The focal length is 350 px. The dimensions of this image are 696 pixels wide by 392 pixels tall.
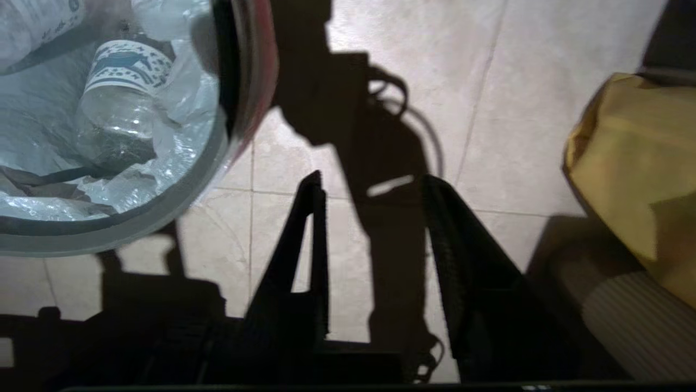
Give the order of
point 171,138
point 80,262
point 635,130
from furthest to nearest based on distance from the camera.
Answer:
point 80,262
point 635,130
point 171,138

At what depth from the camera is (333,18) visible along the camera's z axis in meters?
0.42

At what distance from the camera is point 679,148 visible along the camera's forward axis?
38.8 centimetres

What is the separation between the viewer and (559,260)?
0.60 metres

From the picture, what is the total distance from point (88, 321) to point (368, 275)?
0.48 metres

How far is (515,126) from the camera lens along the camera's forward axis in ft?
1.66

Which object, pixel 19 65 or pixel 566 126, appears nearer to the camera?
pixel 19 65

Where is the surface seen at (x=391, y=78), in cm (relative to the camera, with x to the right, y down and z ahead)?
(5.7, -15.9, 46.3)

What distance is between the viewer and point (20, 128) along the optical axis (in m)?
0.24

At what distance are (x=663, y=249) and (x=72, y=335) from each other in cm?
91.1

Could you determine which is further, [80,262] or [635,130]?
[80,262]

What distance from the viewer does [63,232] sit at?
0.22 m

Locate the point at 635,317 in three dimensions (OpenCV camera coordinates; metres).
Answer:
(0.386, 0.160, 0.463)

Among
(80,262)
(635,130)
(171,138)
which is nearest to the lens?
(171,138)

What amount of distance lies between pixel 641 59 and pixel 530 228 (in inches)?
11.21

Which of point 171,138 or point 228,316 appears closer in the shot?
point 171,138

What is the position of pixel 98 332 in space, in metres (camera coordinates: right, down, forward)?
(-0.432, 0.233, 0.600)

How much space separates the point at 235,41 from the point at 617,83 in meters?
0.52

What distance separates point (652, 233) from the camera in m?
0.45

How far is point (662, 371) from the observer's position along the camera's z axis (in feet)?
1.38

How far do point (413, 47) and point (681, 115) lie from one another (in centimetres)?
31.0

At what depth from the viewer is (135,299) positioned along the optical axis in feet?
1.90

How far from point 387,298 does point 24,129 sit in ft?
1.76
